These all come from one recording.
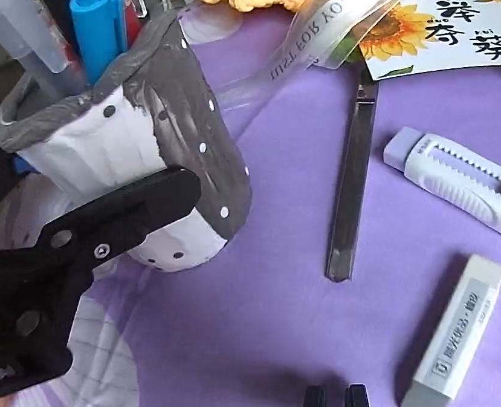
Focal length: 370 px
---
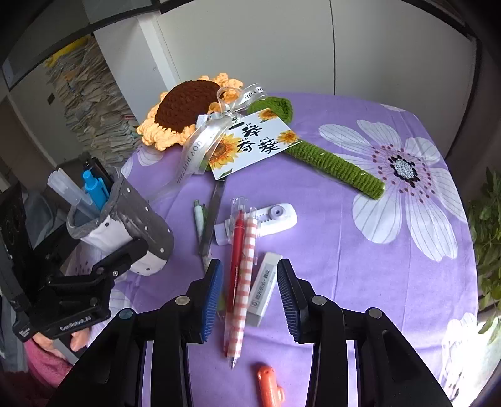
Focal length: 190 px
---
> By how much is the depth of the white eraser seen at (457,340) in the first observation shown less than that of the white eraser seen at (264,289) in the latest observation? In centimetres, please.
4.3 centimeters
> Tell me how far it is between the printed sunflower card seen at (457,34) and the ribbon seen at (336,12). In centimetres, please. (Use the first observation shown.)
6.7 centimeters
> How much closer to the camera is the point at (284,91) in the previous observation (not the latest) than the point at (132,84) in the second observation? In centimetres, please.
28.9 centimeters
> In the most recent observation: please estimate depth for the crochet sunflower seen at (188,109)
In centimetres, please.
26.1 centimeters
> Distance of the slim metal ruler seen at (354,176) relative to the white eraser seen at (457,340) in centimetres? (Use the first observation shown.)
8.6 centimeters
